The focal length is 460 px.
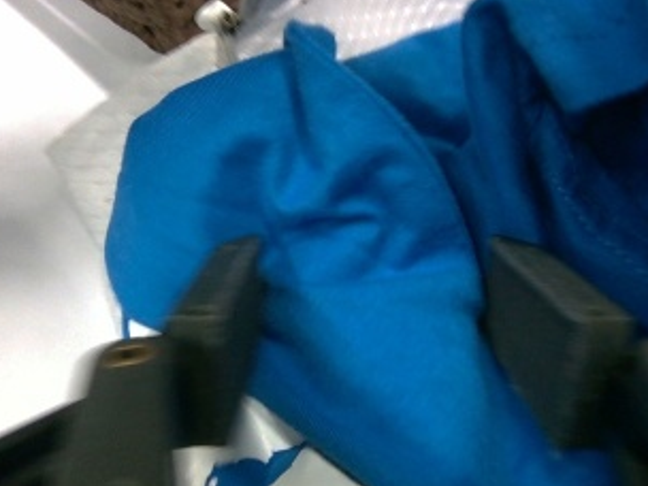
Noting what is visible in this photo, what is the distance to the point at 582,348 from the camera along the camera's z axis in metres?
0.067

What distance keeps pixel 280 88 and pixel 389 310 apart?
0.056 m

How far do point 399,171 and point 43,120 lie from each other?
17.6 centimetres

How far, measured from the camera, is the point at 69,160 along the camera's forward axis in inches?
6.71

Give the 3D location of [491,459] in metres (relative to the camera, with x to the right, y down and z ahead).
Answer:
(0.028, 0.037, 0.078)

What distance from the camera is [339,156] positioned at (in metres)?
0.095

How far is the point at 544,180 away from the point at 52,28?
26.6 centimetres

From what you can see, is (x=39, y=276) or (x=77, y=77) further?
(x=77, y=77)

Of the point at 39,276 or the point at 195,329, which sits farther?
the point at 39,276

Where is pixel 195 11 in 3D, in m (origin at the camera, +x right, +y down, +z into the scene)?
(-0.054, -0.097, 0.194)

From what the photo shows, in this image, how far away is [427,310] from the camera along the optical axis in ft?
0.292

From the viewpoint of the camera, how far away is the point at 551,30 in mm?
78

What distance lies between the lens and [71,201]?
0.167 metres

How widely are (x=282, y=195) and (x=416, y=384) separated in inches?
1.87

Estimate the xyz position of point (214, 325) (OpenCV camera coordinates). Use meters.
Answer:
(-0.016, 0.012, 0.070)

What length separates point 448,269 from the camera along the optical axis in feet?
0.305

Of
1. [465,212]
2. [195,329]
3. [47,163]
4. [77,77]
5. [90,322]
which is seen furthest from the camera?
[77,77]

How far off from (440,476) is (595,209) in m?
0.057

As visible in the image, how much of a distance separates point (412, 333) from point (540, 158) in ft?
0.137

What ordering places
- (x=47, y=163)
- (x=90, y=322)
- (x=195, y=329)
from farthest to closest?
(x=47, y=163) > (x=90, y=322) > (x=195, y=329)

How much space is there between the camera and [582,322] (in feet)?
0.218

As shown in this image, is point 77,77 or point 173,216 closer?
point 173,216

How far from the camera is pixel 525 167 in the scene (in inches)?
3.53
